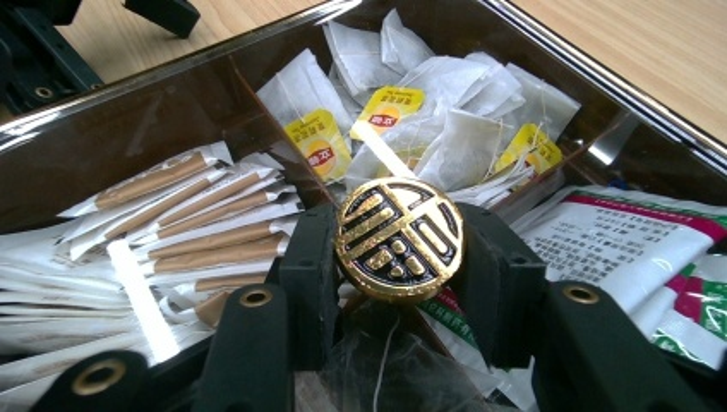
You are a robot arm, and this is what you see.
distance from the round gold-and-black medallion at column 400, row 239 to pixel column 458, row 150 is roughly 8.2 centimeters
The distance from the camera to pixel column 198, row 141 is 18.2 centimeters.
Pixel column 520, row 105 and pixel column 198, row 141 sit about 15.6 centimeters from each other.
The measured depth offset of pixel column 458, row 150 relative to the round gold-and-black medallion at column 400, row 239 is 6.9 centimeters.
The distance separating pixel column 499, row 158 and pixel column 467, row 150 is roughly 1.7 centimeters.
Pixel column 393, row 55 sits 18.7 centimeters from the camera.
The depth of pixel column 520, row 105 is 17.4 centimeters.
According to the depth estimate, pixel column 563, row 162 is 14.5 centimeters from the camera.
